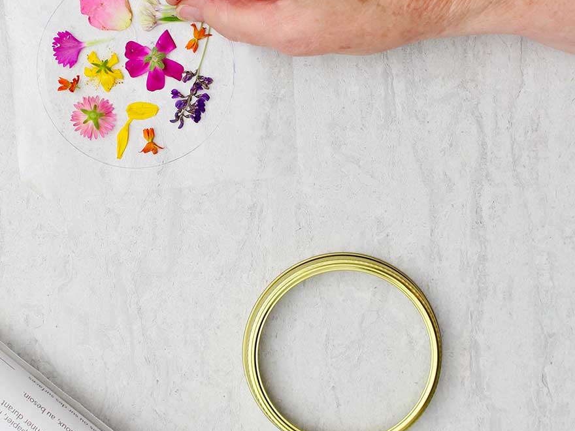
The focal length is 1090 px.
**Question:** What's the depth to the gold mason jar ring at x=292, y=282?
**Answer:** 49.4cm

